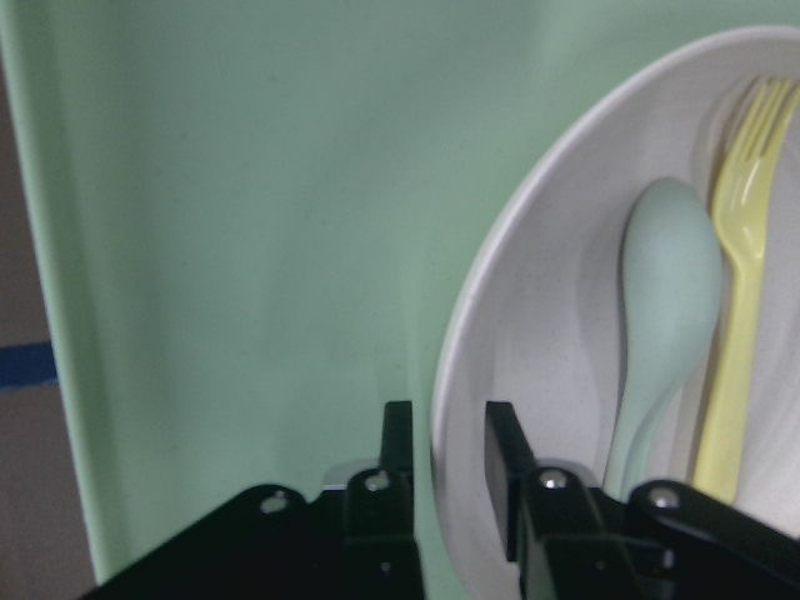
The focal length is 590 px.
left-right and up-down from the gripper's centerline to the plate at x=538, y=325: right: 25 mm / up: 29 mm
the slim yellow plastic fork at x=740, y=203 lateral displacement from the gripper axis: right: 92 mm
